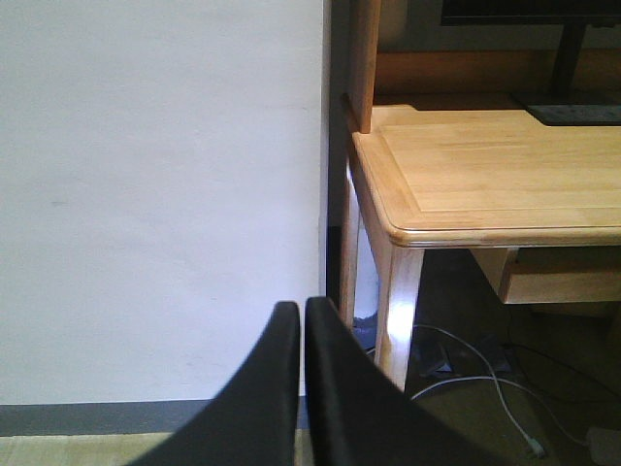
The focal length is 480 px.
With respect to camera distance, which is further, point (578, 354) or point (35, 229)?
point (578, 354)

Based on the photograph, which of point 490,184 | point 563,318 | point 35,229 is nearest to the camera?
point 490,184

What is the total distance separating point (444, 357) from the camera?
1315 mm

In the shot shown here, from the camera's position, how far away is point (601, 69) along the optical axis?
95.1 centimetres

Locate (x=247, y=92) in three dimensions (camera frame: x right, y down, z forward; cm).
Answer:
(-8.1, -18.6, 73.7)

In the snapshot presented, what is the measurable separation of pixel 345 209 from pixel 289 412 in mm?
930

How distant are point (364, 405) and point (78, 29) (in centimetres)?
75.0

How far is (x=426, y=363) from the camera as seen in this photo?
1.31 metres

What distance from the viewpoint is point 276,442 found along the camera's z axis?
63 millimetres

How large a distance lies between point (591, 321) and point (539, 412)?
0.42m

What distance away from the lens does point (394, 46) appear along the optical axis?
0.95 m

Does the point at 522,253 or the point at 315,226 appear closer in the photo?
the point at 522,253

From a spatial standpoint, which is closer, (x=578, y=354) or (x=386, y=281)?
(x=386, y=281)

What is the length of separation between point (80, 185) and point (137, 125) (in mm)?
153

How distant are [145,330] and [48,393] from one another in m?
0.29

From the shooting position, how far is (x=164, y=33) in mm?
691

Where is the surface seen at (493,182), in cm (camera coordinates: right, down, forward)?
(24.6, -4.1, 62.1)

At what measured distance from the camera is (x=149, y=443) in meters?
1.06

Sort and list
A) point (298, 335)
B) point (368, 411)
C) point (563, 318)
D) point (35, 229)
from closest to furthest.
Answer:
point (368, 411), point (298, 335), point (35, 229), point (563, 318)

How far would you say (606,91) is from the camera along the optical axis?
0.94 metres

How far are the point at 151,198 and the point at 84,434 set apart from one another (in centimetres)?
62.3

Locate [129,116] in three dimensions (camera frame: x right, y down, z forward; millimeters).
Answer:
(-266, -153, 751)

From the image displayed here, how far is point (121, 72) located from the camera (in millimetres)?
717
